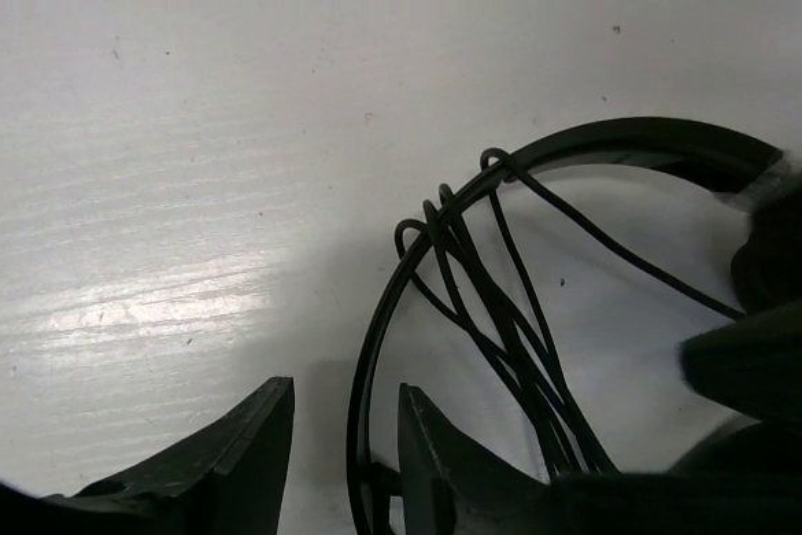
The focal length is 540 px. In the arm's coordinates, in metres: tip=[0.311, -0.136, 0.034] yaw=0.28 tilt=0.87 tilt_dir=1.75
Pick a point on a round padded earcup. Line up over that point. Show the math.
Round padded earcup: at (764, 446)
Where the gripper would land: (335, 384)
Offset right in the image ≈ 0.133 m
Offset up in the image ≈ -0.018 m
Image right, in the arm's axes = (cos(yaw), sin(yaw)) = (cos(0.28), sin(0.28)) = (0.961, 0.276)
Image up, in the arm's axes = (-sin(yaw), cos(yaw)) = (-0.276, 0.961)
Move = offset right · image right + offset up · image up = 0.133 · (0.961, 0.276) + (-0.018) · (-0.276, 0.961) = (0.133, 0.019) m
New position = tip + move = (0.311, -0.136) + (0.133, 0.019) = (0.444, -0.117) m
Length of the move = √(0.133² + 0.019²) = 0.134 m
Lined up already (within 0.02 m)? 0.134 ≥ 0.02, so no
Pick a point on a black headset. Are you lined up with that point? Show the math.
Black headset: at (724, 161)
Where the gripper would land: (335, 384)
Offset right in the image ≈ 0.099 m
Offset up in the image ≈ 0.062 m
Image right, in the arm's axes = (cos(yaw), sin(yaw)) = (cos(0.28), sin(0.28)) = (0.961, 0.276)
Image up, in the arm's axes = (-sin(yaw), cos(yaw)) = (-0.276, 0.961)
Move = offset right · image right + offset up · image up = 0.099 · (0.961, 0.276) + 0.062 · (-0.276, 0.961) = (0.078, 0.087) m
New position = tip + move = (0.311, -0.136) + (0.078, 0.087) = (0.389, -0.049) m
Length of the move = √(0.078² + 0.087²) = 0.117 m
Lined up (within 0.02 m)? 0.117 ≥ 0.02, so no
